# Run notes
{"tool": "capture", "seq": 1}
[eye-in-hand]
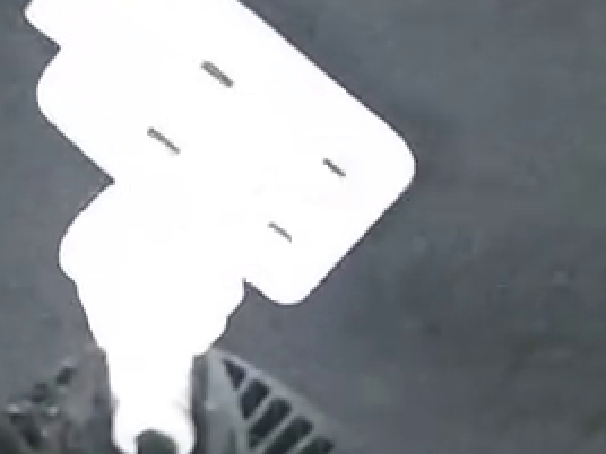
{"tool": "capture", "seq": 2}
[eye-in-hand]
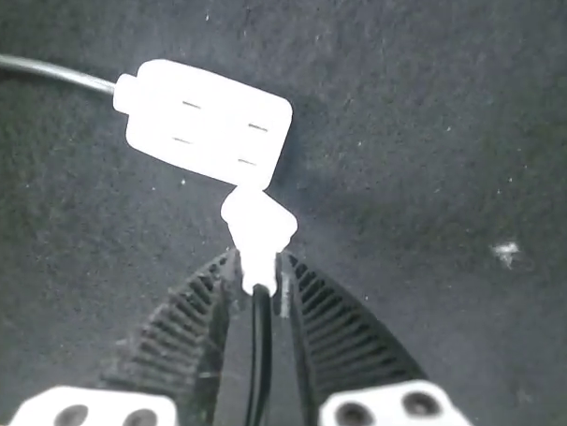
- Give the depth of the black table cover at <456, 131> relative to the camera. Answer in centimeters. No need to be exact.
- 15 cm
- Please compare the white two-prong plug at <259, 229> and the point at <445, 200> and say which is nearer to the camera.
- the white two-prong plug at <259, 229>
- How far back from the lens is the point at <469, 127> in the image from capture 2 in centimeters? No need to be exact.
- 15 cm
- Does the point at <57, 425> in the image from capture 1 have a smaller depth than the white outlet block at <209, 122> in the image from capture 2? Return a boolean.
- true
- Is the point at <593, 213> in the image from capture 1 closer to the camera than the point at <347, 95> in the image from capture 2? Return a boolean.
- false
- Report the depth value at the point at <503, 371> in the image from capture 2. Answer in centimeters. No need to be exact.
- 19 cm
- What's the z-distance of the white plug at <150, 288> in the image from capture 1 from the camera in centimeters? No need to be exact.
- 14 cm
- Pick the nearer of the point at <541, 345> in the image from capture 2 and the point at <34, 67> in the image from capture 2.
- the point at <34, 67> in the image from capture 2
